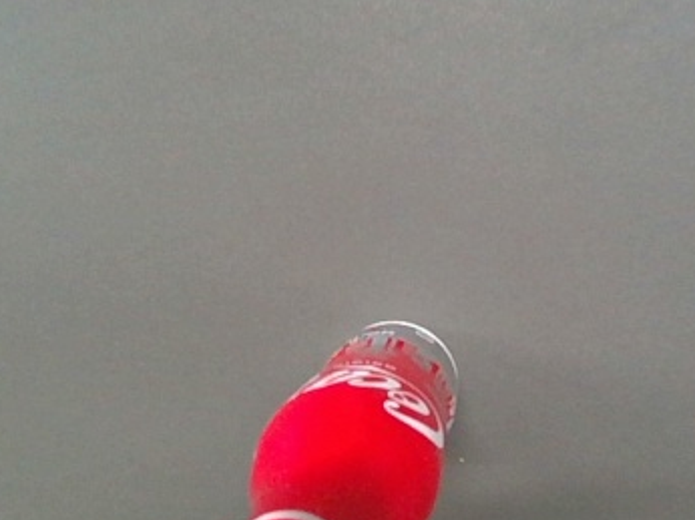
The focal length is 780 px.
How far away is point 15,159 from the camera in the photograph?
0.34 meters

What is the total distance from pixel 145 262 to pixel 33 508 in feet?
0.41

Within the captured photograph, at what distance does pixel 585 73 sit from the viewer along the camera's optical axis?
0.978 feet

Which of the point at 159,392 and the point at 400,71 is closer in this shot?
the point at 400,71

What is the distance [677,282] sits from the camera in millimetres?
297

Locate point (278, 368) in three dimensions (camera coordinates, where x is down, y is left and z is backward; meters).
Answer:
(0.046, 0.029, -0.326)

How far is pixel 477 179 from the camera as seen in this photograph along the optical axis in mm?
308

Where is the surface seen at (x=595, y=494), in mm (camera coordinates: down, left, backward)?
(98, -103, -307)

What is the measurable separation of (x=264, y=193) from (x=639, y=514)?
0.20m

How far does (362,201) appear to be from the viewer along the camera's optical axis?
31.6 cm

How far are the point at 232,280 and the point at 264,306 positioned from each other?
1.7 cm

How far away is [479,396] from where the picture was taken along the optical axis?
31.2 centimetres

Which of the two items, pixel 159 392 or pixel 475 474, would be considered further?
pixel 159 392

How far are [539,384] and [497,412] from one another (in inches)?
0.82

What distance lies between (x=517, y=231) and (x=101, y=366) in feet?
0.61

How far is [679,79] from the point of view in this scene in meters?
0.29

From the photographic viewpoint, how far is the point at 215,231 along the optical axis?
326 millimetres

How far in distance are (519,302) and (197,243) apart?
0.13 metres

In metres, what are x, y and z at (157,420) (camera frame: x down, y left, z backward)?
(0.070, 0.081, -0.337)

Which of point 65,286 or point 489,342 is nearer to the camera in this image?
point 489,342

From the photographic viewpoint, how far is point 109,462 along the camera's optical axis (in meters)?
0.34
